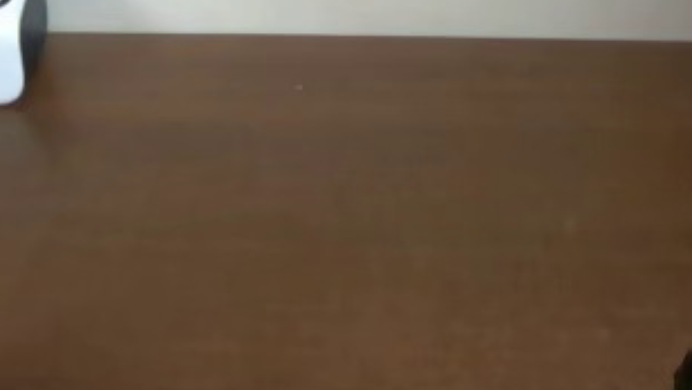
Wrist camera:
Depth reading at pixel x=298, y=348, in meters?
0.329
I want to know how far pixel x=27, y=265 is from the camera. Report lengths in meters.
0.364
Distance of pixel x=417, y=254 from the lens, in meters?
0.386
